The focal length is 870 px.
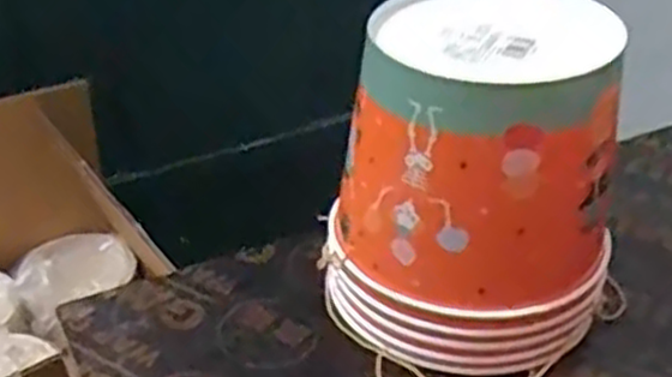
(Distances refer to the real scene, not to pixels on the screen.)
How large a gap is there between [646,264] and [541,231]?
169 mm

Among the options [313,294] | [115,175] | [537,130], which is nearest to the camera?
[537,130]

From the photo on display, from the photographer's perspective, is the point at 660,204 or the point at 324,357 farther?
the point at 660,204

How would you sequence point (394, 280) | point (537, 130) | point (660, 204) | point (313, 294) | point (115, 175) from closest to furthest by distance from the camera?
1. point (537, 130)
2. point (394, 280)
3. point (313, 294)
4. point (660, 204)
5. point (115, 175)

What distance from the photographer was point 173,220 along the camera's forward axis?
1410 millimetres

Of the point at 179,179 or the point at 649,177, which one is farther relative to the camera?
the point at 179,179

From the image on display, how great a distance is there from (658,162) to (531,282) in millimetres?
280

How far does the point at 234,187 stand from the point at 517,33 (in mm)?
971

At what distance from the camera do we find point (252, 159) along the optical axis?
4.726ft

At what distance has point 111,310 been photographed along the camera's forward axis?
1.856 ft

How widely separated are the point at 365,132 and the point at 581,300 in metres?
0.16

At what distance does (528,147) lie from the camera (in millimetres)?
461

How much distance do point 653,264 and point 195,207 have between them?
0.95 m

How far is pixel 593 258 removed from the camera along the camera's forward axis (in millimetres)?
526

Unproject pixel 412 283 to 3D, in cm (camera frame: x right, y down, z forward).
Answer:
(4.3, 5.5, 50.8)

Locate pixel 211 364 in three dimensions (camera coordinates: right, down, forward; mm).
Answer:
(-77, 109, 528)

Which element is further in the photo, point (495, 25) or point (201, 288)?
point (201, 288)

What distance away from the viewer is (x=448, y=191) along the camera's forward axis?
0.47 m

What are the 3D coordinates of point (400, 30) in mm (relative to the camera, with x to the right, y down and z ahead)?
(35, -89, 513)

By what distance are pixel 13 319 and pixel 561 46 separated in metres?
0.87

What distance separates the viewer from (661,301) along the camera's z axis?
59.5 cm

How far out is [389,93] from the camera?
18.74 inches

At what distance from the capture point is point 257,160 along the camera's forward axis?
1.45m
